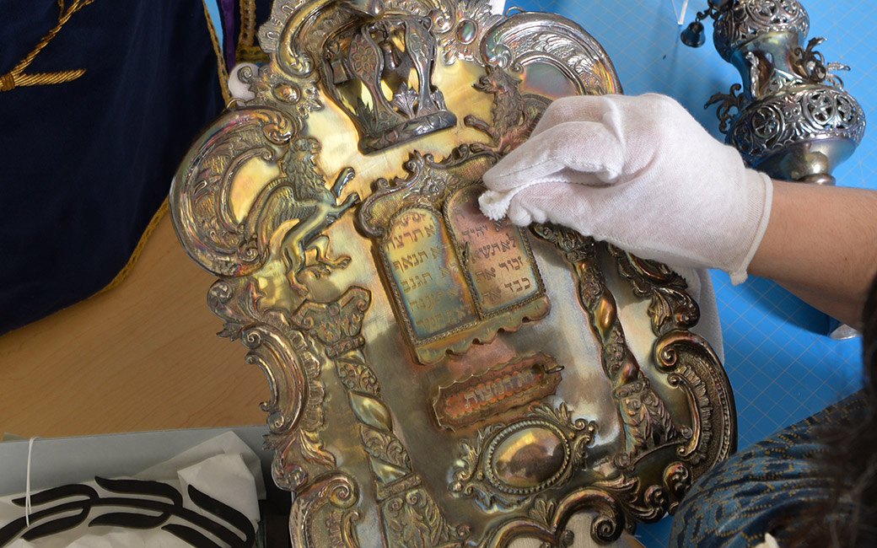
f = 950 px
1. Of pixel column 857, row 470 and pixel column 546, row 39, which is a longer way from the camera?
Pixel column 546, row 39.
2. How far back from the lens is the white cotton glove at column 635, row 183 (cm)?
54.0 cm.
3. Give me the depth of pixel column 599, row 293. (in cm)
59.0 cm.
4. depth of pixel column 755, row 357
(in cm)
73.9 cm.
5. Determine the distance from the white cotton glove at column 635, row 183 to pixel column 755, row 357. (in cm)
26.7 cm.
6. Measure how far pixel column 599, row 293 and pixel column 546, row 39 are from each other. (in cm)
16.8 cm.
